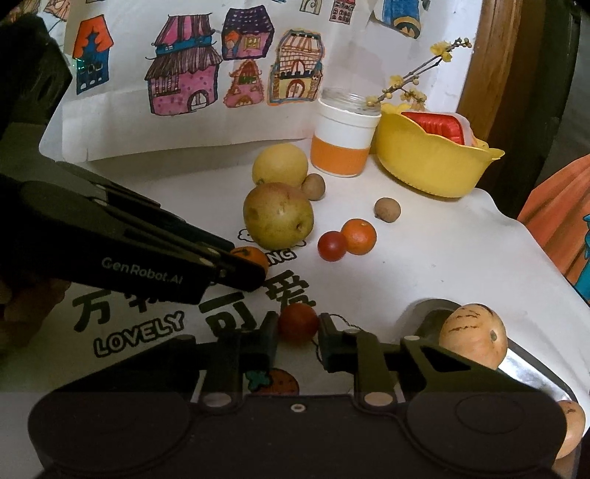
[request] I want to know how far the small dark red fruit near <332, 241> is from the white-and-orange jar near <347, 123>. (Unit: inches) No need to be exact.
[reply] about 7 in
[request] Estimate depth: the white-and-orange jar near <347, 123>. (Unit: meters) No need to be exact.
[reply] about 0.30 m
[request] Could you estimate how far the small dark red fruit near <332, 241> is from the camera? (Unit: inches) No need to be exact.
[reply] about 9 in
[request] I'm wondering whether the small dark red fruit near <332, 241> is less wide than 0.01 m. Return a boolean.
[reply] false
